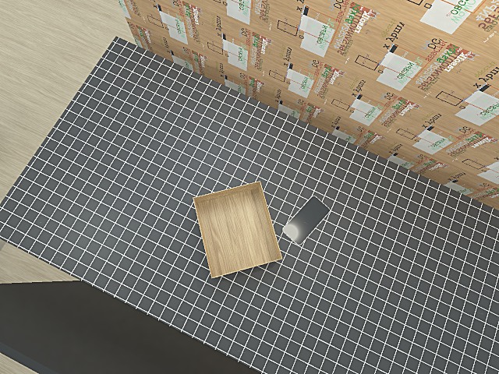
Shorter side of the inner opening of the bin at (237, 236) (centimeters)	19.8 centimetres
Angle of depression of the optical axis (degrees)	75°
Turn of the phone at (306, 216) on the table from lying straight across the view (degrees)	47°
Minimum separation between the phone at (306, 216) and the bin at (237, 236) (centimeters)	3.5 centimetres
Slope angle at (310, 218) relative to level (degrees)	0°
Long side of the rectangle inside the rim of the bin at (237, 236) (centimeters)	22.9 centimetres
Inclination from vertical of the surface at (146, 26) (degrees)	0°
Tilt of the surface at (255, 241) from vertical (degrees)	90°
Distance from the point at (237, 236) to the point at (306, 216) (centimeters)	22.3 centimetres
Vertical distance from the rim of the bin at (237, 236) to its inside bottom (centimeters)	8.2 centimetres
